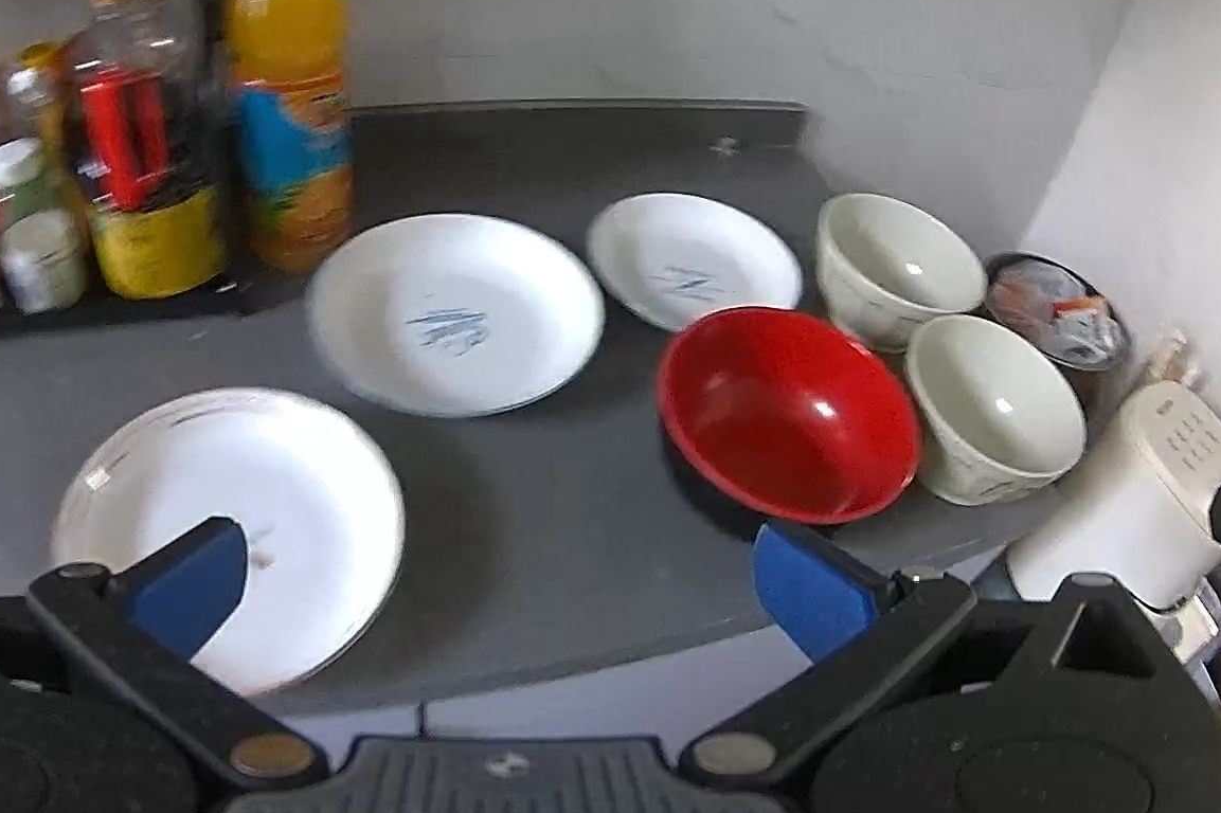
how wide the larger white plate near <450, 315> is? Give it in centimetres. roughly 20.9 centimetres
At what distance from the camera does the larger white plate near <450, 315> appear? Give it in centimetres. roughly 59.1 centimetres
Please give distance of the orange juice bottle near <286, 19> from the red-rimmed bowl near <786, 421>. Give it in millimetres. roughly 432 millimetres
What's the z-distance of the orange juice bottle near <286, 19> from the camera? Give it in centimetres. roughly 46.7 centimetres
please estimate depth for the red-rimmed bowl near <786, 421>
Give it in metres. roughly 0.518 metres
